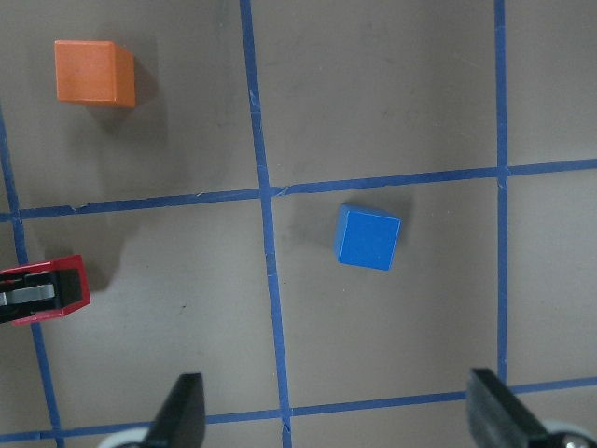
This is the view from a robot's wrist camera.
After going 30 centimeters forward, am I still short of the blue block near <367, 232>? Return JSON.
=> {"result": false}
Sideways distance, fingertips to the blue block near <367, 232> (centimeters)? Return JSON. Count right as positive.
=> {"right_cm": 4.8}
